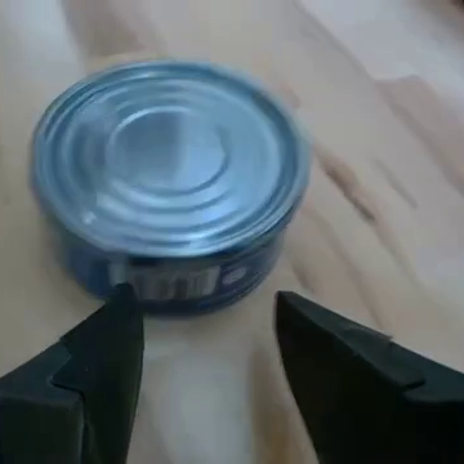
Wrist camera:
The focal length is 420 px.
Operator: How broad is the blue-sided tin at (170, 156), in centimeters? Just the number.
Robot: 7.3
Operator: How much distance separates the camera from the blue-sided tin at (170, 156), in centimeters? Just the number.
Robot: 11.7
